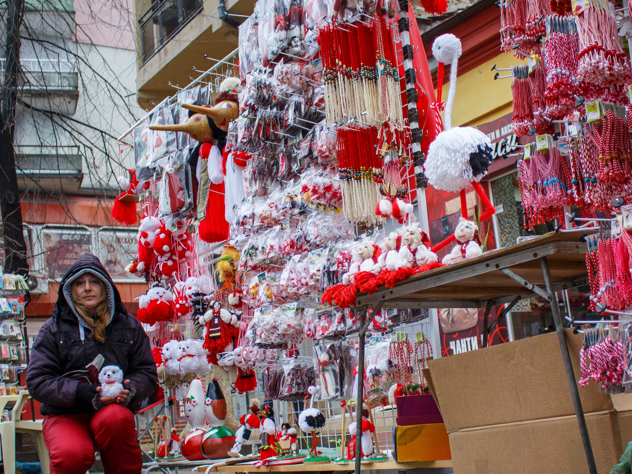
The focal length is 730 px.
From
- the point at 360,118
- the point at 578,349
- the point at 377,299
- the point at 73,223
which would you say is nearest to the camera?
the point at 578,349

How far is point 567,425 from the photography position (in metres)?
2.49

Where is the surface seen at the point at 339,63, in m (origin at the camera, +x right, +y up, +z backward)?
(0.13, 0.93, -3.95)

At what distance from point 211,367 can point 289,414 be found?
71 centimetres

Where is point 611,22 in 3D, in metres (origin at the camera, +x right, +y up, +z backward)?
(0.94, 0.68, -2.32)

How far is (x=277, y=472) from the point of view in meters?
4.24

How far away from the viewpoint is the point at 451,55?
3.74 m

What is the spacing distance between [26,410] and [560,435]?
392 inches

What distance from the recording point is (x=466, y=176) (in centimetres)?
327

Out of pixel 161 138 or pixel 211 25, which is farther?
pixel 211 25

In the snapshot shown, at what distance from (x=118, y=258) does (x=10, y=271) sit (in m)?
6.92

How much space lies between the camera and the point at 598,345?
85.9 inches

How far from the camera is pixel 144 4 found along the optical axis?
13.3m

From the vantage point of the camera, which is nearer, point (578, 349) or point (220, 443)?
point (578, 349)

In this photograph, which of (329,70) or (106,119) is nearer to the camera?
(329,70)

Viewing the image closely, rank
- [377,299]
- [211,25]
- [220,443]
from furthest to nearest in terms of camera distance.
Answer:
[211,25]
[220,443]
[377,299]

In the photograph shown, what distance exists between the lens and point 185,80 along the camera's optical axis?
456 inches

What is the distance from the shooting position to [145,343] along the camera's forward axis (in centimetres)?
473

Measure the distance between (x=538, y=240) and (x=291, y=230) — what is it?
229 centimetres

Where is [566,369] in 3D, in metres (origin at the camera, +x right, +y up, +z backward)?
(0.82, -0.43, -2.35)

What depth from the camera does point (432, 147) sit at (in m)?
3.37

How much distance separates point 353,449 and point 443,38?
7.32 feet

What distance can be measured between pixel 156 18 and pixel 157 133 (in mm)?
7064
